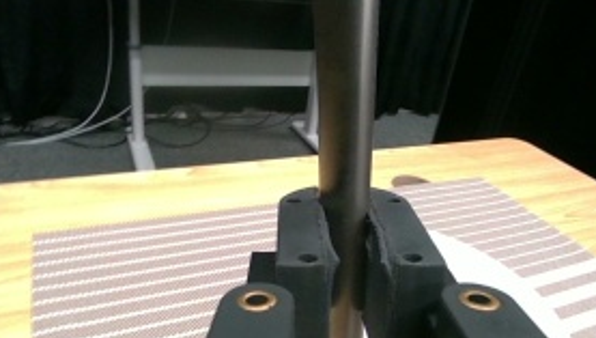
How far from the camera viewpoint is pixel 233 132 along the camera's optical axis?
6.595 feet

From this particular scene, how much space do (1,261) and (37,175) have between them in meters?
1.369

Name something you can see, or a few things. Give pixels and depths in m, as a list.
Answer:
- rod (347, 74): 0.084 m

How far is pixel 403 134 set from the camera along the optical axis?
2.312m

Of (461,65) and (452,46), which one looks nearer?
(461,65)

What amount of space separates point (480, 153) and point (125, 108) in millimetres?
1597

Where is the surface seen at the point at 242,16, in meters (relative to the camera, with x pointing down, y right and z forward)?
(-0.609, -0.225, 1.920)

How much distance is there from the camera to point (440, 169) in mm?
534

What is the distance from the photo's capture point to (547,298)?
1.168 ft

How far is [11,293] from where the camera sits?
286mm

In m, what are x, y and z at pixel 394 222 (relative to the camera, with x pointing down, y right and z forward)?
(0.011, 0.019, 0.091)

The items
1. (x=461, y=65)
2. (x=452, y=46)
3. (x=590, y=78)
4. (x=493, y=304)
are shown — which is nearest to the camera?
(x=493, y=304)

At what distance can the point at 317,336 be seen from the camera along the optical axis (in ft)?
0.252

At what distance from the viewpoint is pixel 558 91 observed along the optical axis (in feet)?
4.555

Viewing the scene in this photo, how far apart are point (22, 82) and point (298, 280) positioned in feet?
6.518

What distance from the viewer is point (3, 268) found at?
305mm

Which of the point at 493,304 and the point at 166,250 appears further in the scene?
the point at 166,250

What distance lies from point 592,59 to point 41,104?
1.857 metres
